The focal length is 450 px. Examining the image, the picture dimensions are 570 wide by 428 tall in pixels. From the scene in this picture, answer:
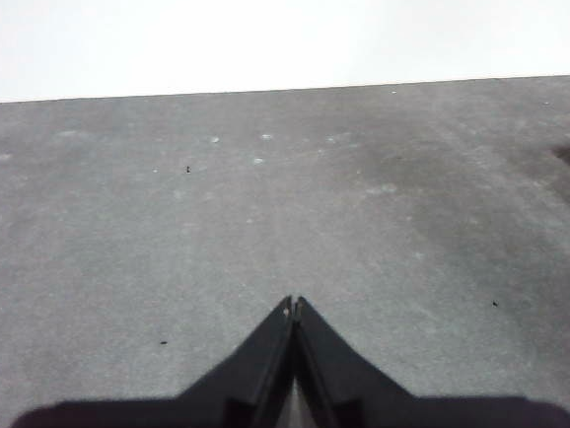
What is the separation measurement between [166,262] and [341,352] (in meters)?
0.26

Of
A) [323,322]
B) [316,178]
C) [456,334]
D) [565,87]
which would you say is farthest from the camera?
[565,87]

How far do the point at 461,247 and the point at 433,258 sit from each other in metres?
0.03

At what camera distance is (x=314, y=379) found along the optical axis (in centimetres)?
8.9

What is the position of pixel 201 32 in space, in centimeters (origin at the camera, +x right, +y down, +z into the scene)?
(-11.8, -25.9, 64.7)

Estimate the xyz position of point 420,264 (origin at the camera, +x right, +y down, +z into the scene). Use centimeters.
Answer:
(10.2, 3.8, 33.4)

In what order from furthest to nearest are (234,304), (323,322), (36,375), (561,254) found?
(561,254) → (234,304) → (36,375) → (323,322)

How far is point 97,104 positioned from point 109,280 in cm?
41.2

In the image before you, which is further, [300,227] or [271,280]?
[300,227]

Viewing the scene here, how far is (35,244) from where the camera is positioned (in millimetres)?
360

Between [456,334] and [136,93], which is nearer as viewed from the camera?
[456,334]

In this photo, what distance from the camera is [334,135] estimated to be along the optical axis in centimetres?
55.2

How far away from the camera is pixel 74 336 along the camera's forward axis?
0.28 meters

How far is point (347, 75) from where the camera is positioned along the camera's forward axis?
70.8 centimetres

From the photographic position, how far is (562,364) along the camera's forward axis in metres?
0.25

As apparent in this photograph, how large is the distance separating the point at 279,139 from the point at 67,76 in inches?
13.41

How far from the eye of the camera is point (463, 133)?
55.4cm

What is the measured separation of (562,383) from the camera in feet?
0.80

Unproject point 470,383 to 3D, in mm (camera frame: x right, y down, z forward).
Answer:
(102, 93, 244)

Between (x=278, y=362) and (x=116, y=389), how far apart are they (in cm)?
18.4

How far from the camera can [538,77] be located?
0.76 meters

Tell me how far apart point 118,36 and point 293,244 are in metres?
0.45

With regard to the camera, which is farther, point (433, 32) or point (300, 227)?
point (433, 32)
